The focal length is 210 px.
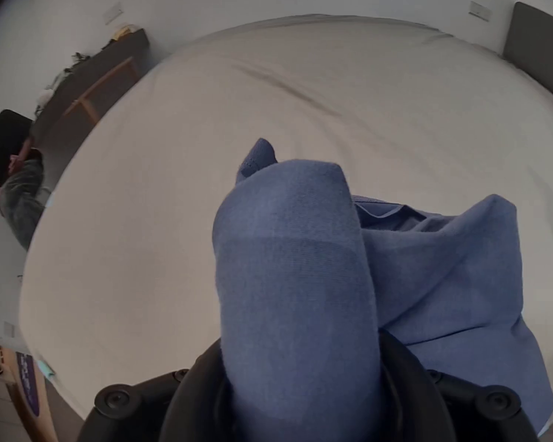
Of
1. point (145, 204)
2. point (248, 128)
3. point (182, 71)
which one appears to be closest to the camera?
point (145, 204)

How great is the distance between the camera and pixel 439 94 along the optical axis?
0.225m

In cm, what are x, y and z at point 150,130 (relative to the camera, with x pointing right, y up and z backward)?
(-21.8, 15.2, -30.0)

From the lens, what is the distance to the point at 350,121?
0.209 m

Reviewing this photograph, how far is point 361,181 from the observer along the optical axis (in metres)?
0.166

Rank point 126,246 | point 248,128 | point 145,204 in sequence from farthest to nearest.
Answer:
point 248,128
point 145,204
point 126,246

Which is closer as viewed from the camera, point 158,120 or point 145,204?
point 145,204

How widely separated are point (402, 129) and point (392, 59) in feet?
0.933

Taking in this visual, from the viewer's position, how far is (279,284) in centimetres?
6.1

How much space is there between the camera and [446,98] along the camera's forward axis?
21.7 cm

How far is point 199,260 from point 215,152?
0.401ft

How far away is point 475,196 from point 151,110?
0.537 m

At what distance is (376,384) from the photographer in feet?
0.182

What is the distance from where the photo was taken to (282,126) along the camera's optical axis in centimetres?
22.3

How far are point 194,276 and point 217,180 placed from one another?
0.094 m

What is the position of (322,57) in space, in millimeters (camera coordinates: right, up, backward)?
(78, 331, -334)

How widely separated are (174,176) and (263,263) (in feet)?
0.657

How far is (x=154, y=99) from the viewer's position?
39.0 centimetres

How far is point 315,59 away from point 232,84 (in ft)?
0.561

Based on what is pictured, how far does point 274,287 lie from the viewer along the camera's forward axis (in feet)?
0.202

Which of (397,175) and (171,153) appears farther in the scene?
(171,153)

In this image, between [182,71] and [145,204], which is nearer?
[145,204]

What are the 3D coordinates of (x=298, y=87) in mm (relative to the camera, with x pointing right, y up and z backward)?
(26, 196, -269)
